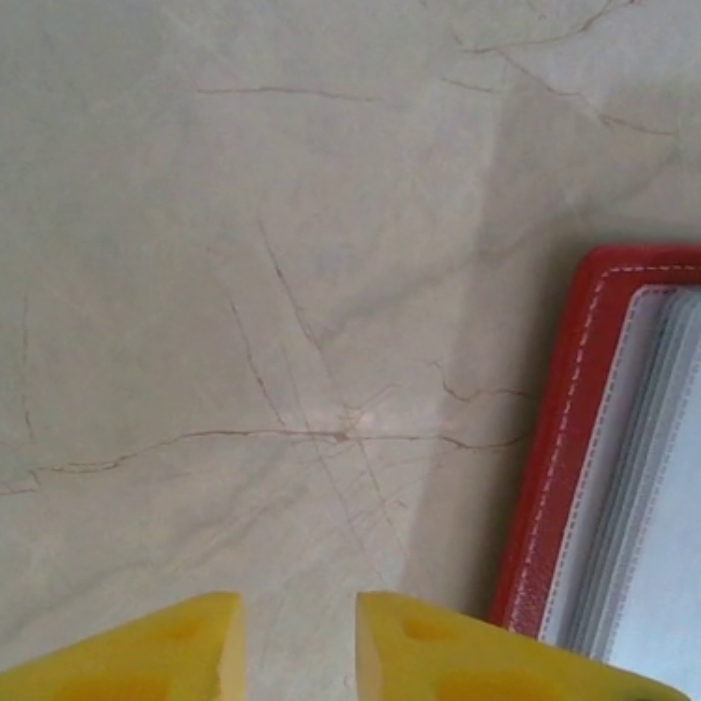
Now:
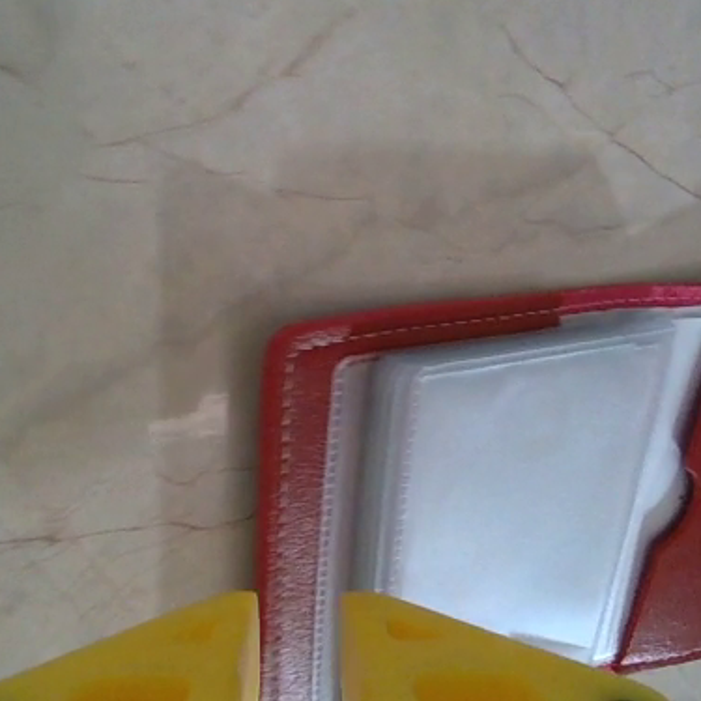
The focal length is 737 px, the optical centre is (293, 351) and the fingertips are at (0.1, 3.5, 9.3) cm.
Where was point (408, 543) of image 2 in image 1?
[669, 481]
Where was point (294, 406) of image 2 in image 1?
[592, 327]
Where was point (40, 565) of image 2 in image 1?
[325, 461]
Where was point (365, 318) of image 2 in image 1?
[666, 250]
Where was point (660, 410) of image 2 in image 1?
out of view
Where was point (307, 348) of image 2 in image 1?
[615, 271]
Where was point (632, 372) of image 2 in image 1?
out of view
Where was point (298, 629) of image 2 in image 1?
[544, 557]
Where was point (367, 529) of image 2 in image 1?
[629, 464]
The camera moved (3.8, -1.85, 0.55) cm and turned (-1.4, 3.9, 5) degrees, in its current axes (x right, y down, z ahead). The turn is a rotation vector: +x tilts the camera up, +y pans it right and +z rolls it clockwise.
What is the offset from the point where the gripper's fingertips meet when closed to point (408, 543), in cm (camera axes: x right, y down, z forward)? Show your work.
In image 1: (669, 481)
Lens distortion: small
With the camera's turn undone = (669, 481) rotated by (1.4, -3.9, -5) degrees = (615, 429)
Disparity in x = 615 − 408 = 207 px
Pixels from centre = 615 − 293 = 322 px
Depth = (focal length × move right − pixels from centre × move ahead) ÷ disparity = (737 × 3.8 − 322 × 0.55) ÷ 207 = (2800.6 − 177.1) ÷ 207 = 2623.5 ÷ 207 = 12.7 cm
Right of the camera = (x − centre x) × depth ÷ focal length = (408 − 293) × 12.7 ÷ 737 = 2.0 cm
Down from the camera = (y − centre y) × depth ÷ focal length = (543 − 351) × 12.7 ÷ 737 = 3.3 cm
From the fingertips = (right, down, depth) − fingertips = (2.0, 3.3, 12.7) − (0.1, 3.5, 9.3) = (1.9, -0.2, 3.4) cm
Between the fingers? no
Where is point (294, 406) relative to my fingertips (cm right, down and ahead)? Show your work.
In image 1: (592, 327)
Lens distortion: small
With the camera's turn undone = (592, 327) rotated by (1.4, -3.9, -5) degrees = (532, 287)
Disparity in x = 532 − 294 = 238 px
Pixels from centre = 532 − 293 = 239 px
Depth = (focal length × move right − pixels from centre × move ahead) ÷ disparity = (737 × 3.8 − 239 × 0.55) ÷ 238 = (2800.6 − 131.45) ÷ 238 = 2669.15 ÷ 238 = 11.2 cm
Right of the camera = (x − centre x) × depth ÷ focal length = (294 − 293) × 11.2 ÷ 737 = 0.0 cm
Down from the camera = (y − centre y) × depth ÷ focal length = (406 − 351) × 11.2 ÷ 737 = 0.8 cm
From the fingertips = (right, down, depth) − fingertips = (0.0, 0.8, 11.2) − (0.1, 3.5, 9.3) = (-0.1, -2.7, 1.9) cm
Between the fingers? no
